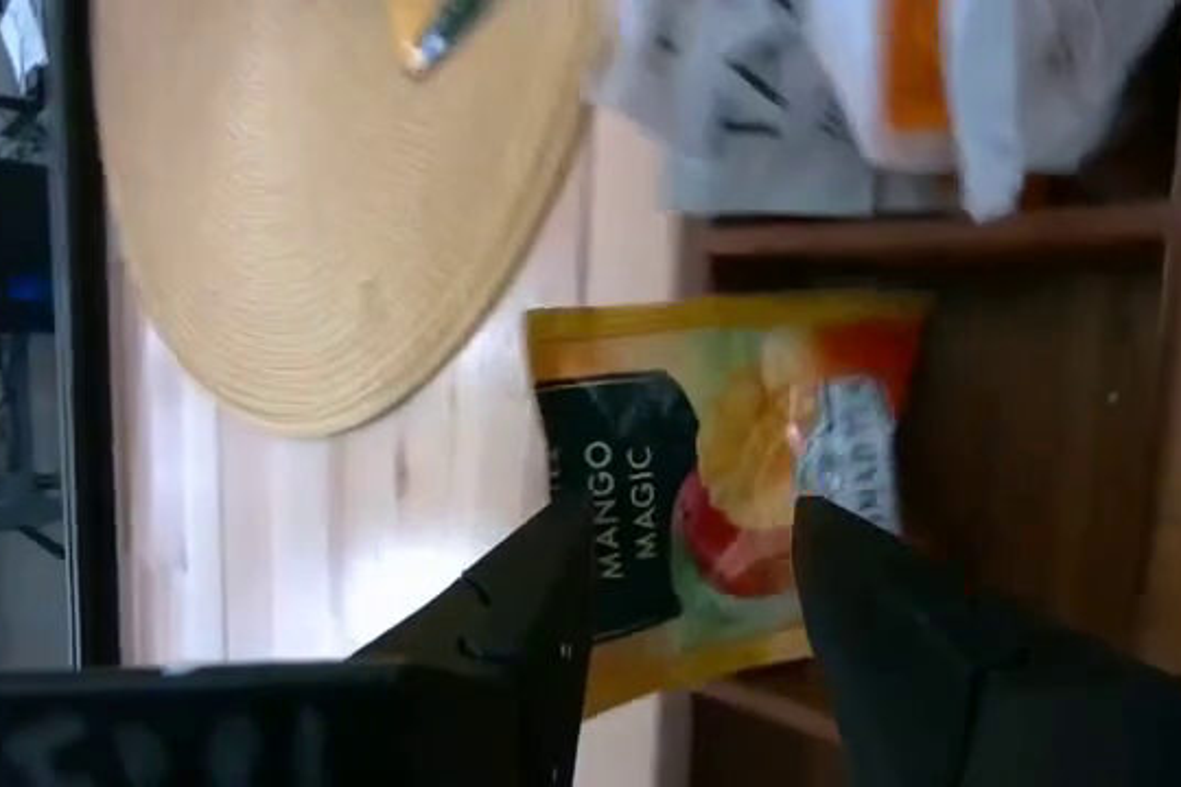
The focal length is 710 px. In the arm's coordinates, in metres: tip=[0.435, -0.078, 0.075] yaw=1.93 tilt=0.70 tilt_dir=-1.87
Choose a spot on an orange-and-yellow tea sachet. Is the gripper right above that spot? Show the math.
Orange-and-yellow tea sachet: at (722, 401)
Going straight down, the gripper lands at: (728, 520)
Offset right in the image ≈ 0.000 m
Offset up in the image ≈ 0.019 m
Image right, in the arm's axes = (cos(yaw), sin(yaw)) = (cos(1.93), sin(1.93)) = (-0.352, 0.936)
Image up, in the arm's axes = (-sin(yaw), cos(yaw)) = (-0.936, -0.352)
Move = offset right * image right + offset up * image up = 0.000 * (-0.352, 0.936) + 0.019 * (-0.936, -0.352) = (-0.018, -0.007) m
Goal = tip + move = (0.435, -0.078) + (-0.018, -0.007) = (0.417, -0.085) m
Length of the move = sqrt((-0.018)^2 + (-0.007)^2) = 0.019 m
Lined up (within 0.02 m)? 0.019 < 0.02, so yes
